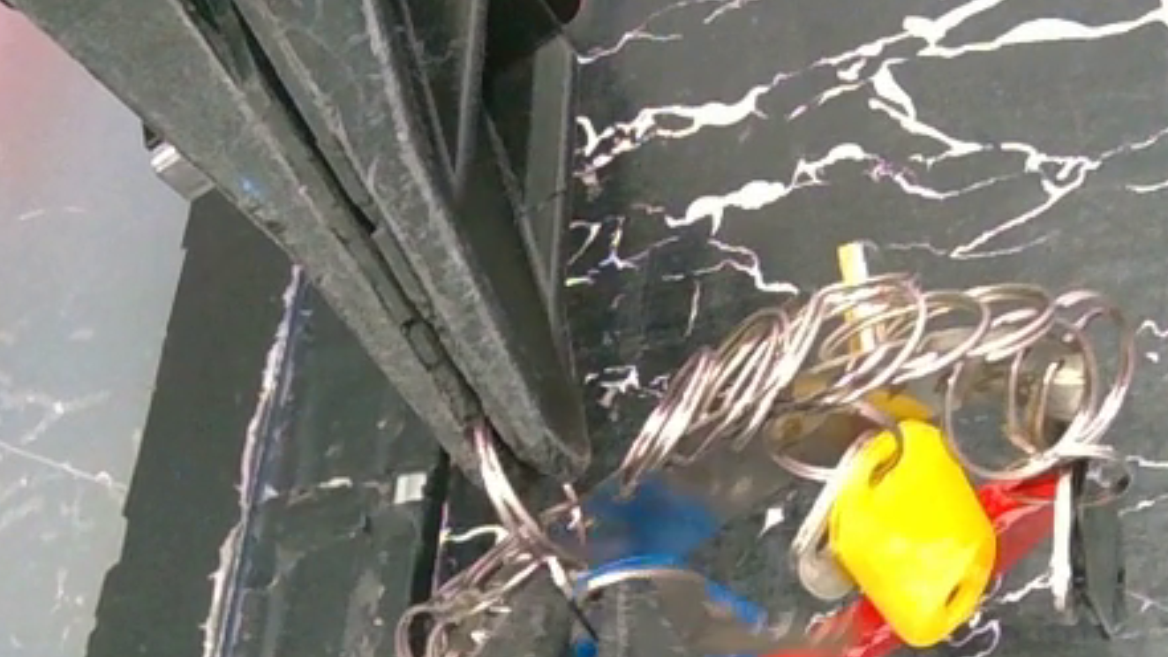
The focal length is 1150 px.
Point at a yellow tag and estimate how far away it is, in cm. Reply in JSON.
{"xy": [909, 525], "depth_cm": 15.1}
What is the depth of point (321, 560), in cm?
33.9
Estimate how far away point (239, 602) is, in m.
0.344
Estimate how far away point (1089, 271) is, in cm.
27.2
